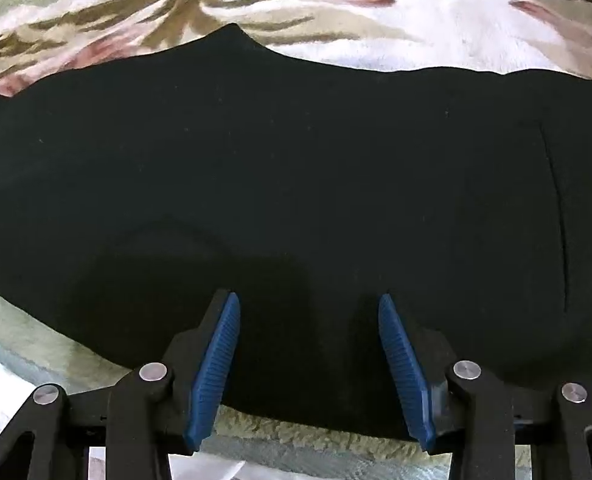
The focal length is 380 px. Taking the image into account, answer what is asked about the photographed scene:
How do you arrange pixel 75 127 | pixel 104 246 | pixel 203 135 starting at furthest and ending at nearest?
pixel 75 127, pixel 203 135, pixel 104 246

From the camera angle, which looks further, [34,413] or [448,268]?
[448,268]

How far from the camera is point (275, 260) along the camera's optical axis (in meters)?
0.144

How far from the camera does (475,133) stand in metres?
0.154

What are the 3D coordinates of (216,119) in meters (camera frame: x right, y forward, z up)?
(-0.042, 0.186, 0.062)

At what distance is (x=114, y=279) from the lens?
148mm

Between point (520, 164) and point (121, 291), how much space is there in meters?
0.181

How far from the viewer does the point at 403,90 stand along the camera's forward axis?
0.177 meters

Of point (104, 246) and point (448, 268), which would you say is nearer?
point (448, 268)

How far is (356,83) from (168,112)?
0.349 ft

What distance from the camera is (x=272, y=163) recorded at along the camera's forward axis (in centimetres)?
16.5

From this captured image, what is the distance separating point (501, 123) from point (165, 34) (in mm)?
312

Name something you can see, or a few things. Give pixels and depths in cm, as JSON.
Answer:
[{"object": "black pants", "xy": [309, 175], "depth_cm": 15.9}, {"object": "plush floral blanket", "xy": [431, 17], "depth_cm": 27.9}]

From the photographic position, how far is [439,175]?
0.148m

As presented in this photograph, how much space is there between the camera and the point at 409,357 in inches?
3.33

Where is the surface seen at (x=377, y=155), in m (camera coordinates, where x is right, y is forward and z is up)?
(0.036, 0.158, 0.036)

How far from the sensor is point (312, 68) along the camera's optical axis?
0.210 m

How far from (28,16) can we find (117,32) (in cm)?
26.1
